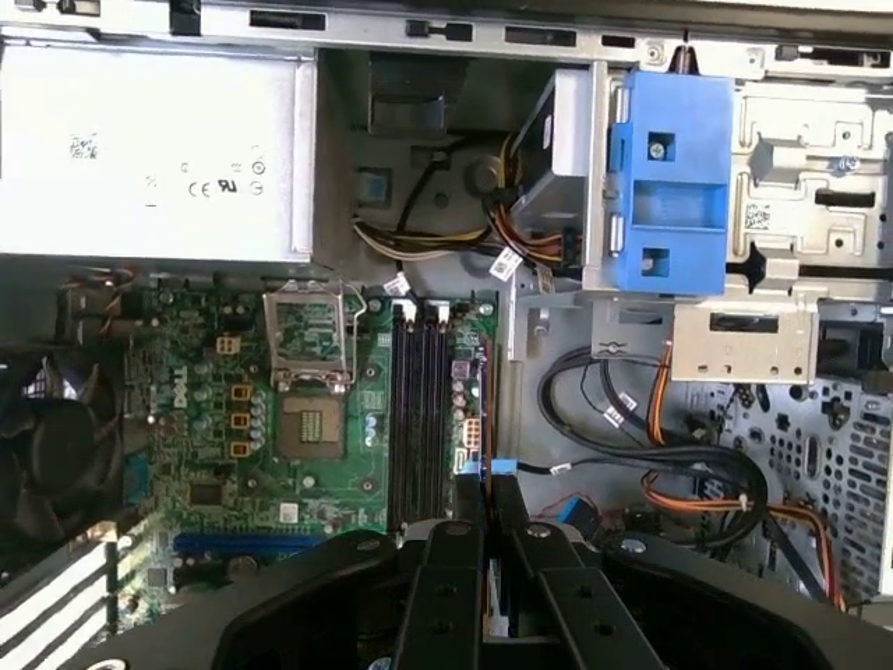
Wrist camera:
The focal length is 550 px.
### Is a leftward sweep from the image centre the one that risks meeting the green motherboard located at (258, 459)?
yes

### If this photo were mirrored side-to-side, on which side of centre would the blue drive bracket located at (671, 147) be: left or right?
left

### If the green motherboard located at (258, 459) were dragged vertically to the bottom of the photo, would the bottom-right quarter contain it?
no

